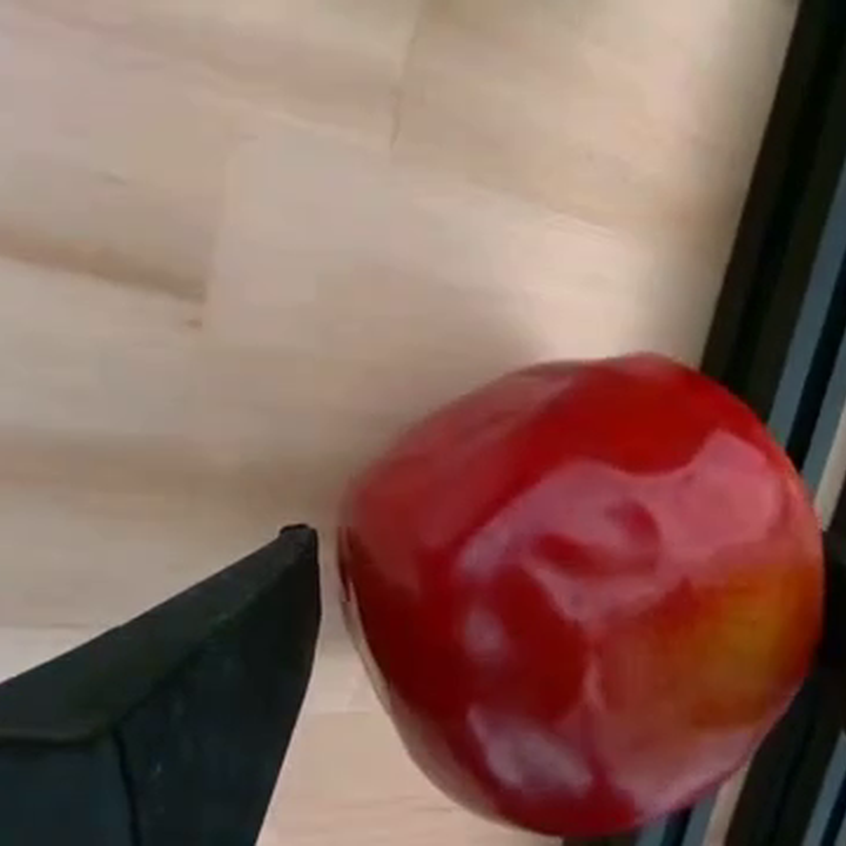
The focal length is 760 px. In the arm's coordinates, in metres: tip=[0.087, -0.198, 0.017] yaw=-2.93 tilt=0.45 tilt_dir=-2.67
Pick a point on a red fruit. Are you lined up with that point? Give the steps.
Red fruit: at (583, 539)
Where the gripper would land: (571, 556)
Gap right in the picture: about -0.013 m
Gap up in the picture: about 0.013 m
Picture right, in the arm's axes = (cos(yaw), sin(yaw)) = (cos(-2.93), sin(-2.93)) = (-0.978, -0.210)
Picture up, in the arm's axes = (-sin(yaw), cos(yaw)) = (0.210, -0.978)
Move = gap right * picture right + gap up * picture up = -0.013 * (-0.978, -0.210) + 0.013 * (0.210, -0.978) = (0.015, -0.010) m
Target = tip + move = (0.087, -0.198) + (0.015, -0.010) = (0.102, -0.208) m
Length of the move = sqrt(0.015^2 + (-0.010)^2) = 0.018 m
Lined up (within 0.02 m)? 0.018 < 0.02, so yes
